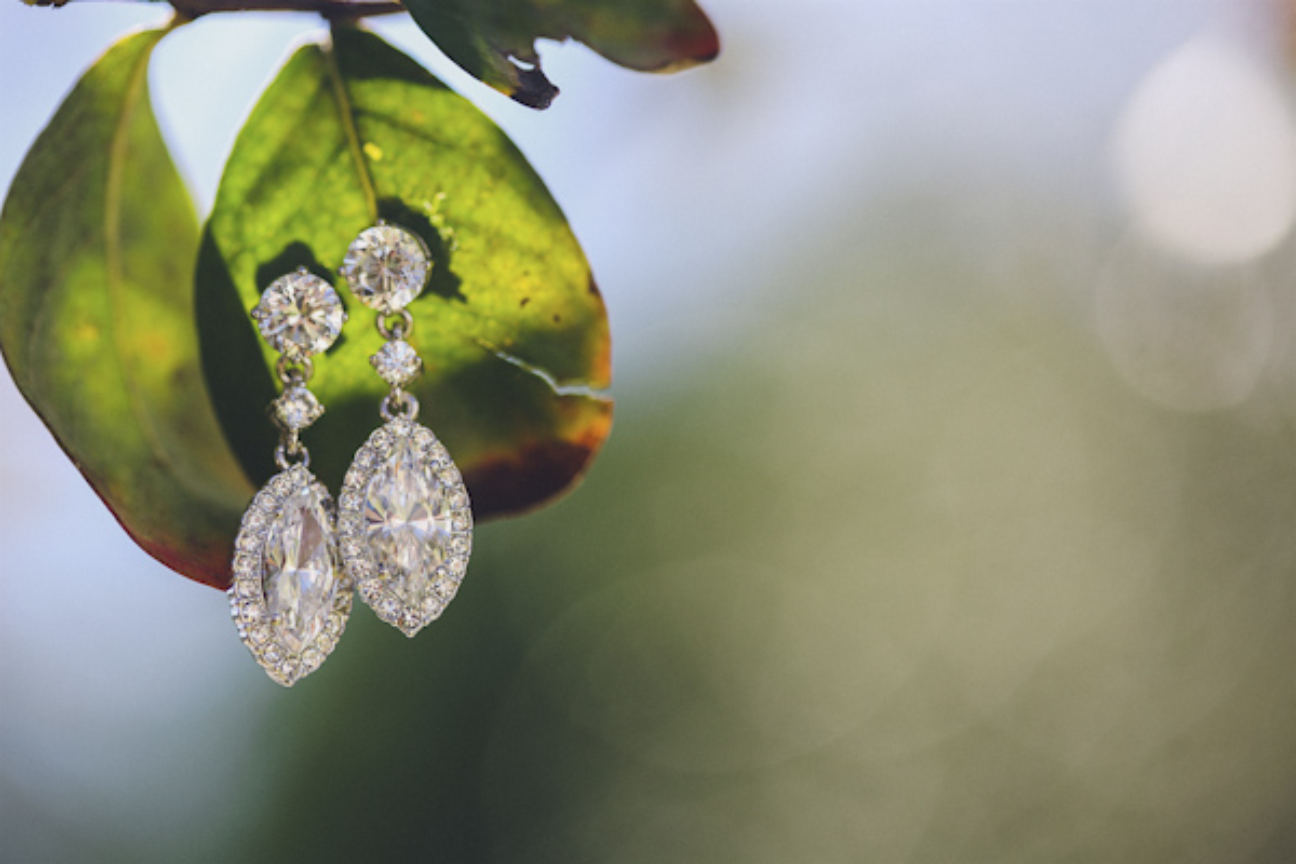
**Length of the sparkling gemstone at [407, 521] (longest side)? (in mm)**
12 millimeters.

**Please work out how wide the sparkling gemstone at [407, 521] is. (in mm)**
6 millimeters.

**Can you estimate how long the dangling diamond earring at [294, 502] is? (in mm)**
29 millimeters.

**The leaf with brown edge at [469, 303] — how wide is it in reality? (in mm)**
28 millimeters.

